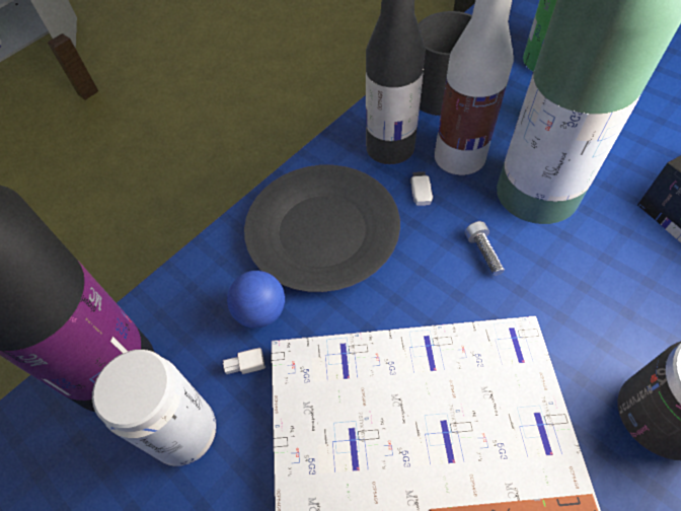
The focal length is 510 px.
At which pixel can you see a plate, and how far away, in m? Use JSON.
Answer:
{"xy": [322, 228], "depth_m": 0.578}

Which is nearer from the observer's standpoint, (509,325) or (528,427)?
(528,427)

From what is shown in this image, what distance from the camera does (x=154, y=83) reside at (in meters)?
1.69

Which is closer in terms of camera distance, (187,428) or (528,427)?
(187,428)

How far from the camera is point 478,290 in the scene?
0.53 m

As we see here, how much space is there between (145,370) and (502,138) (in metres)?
0.49

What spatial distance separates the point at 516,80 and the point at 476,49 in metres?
0.24

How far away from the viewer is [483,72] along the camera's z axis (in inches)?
19.54

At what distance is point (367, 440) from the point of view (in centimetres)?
43.4

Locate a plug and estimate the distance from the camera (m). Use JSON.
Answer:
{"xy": [245, 362], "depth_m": 0.485}

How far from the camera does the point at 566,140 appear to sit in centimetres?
47.1

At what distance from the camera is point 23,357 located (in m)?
0.36

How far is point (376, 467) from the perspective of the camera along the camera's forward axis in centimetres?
42.2

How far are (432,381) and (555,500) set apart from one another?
0.23m

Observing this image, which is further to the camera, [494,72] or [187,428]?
[494,72]

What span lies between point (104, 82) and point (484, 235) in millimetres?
1605

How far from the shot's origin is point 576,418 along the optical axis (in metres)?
0.46

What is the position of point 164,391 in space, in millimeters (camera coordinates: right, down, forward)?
(-124, 96, 354)

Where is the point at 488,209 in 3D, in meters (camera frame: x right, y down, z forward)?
(0.165, -0.051, 0.587)
